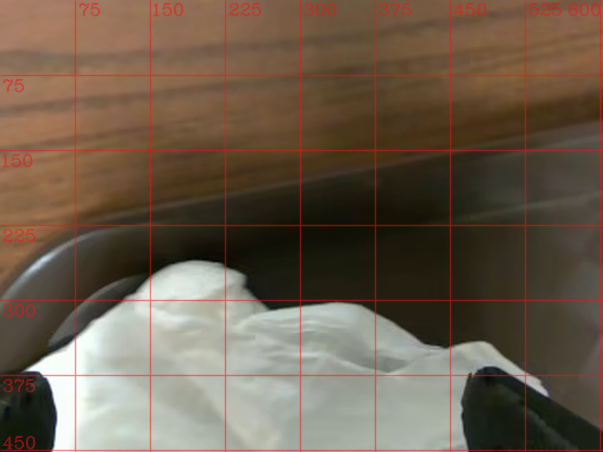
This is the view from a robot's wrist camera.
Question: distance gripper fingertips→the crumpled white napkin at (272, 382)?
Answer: roughly 1.5 inches

